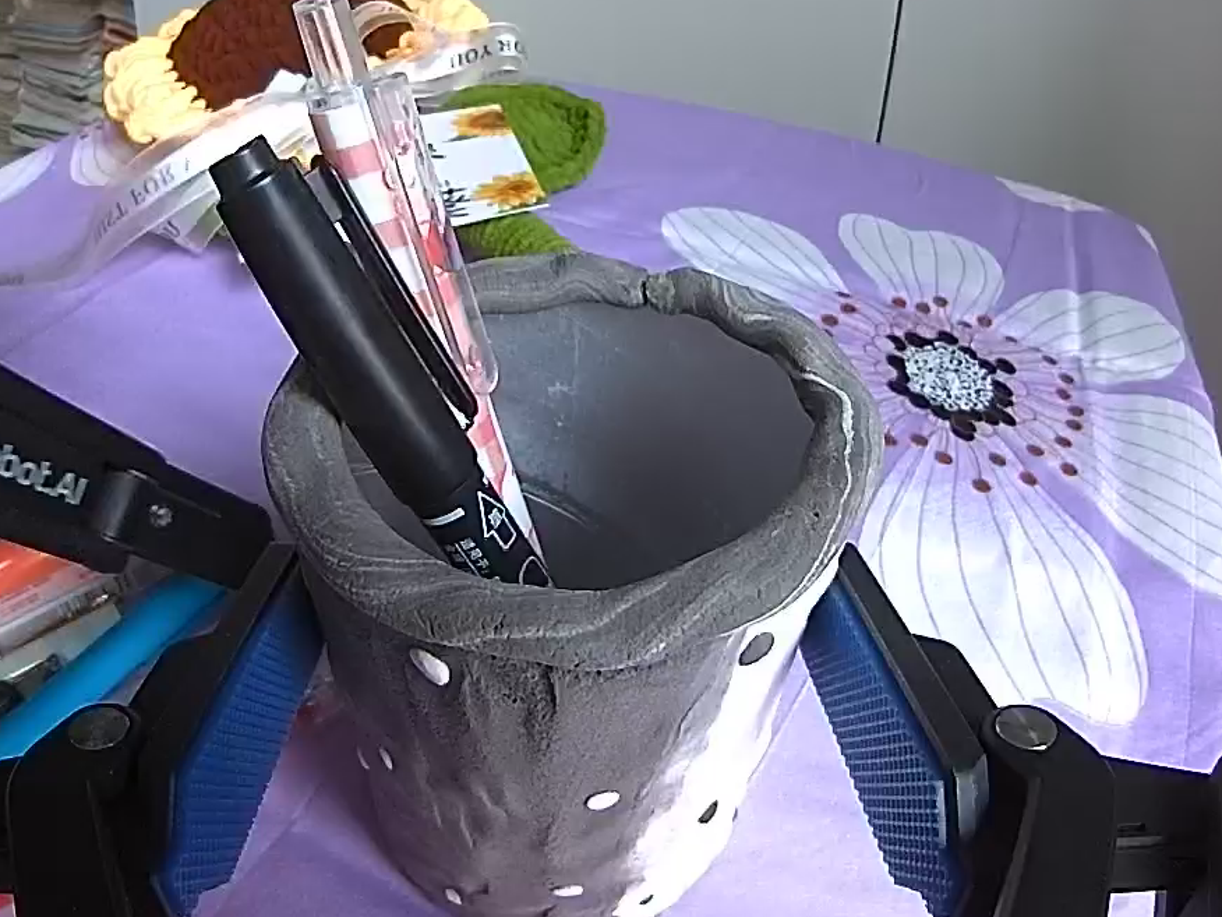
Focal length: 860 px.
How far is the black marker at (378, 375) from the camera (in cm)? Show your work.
Real span ≈ 1.1 cm
Edge pixels: (331, 404), (417, 352)
Span in the image = √((417 - 331)² + (404 - 352)²) = 100 px
Depth = focal length × real span / span in the image = 860 × 1.1 / 100 = 9.5 cm
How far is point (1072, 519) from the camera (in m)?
0.213
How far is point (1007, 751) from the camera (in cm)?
6.8
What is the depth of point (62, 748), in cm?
6.7
